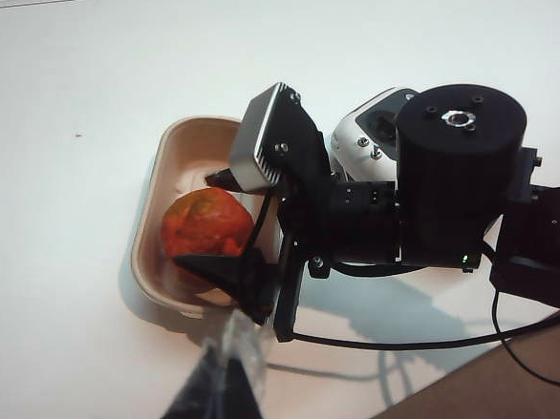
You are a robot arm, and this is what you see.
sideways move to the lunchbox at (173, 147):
Left by 0.077 m.
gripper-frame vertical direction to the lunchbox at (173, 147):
Down.
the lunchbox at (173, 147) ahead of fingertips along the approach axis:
0.307 m.
